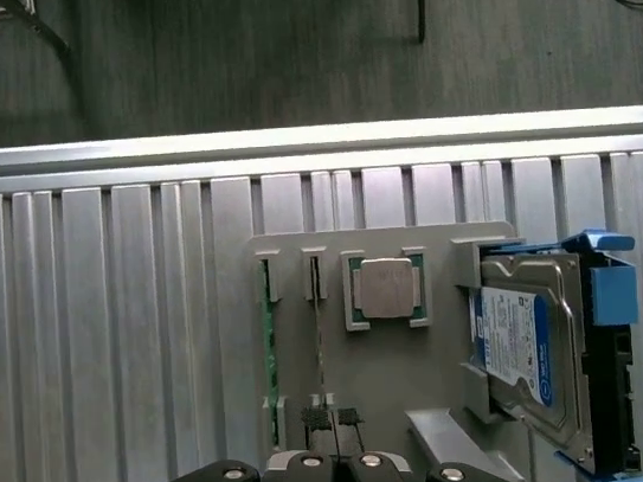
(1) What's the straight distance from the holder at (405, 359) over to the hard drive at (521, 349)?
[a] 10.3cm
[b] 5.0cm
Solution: a
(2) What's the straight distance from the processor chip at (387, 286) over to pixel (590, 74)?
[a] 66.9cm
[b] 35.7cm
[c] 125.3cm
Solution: c
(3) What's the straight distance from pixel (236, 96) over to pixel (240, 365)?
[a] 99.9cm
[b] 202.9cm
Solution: a
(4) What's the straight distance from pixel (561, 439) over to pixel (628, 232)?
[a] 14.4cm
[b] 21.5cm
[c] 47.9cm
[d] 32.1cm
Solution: b
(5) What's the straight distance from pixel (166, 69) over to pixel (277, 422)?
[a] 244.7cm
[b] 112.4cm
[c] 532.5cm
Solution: b
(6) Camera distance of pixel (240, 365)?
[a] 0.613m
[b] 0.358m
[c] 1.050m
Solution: b
